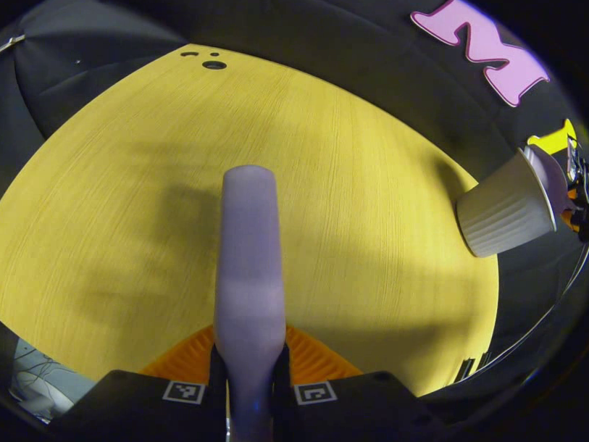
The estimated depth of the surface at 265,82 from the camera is 39.7 centimetres.
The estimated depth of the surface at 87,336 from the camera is 13.4 centimetres.
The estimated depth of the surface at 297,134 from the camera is 35.4 centimetres.
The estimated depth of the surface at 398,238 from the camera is 34.9 centimetres.
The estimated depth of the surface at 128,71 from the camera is 35.2 centimetres.
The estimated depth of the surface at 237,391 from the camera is 8.6 centimetres.
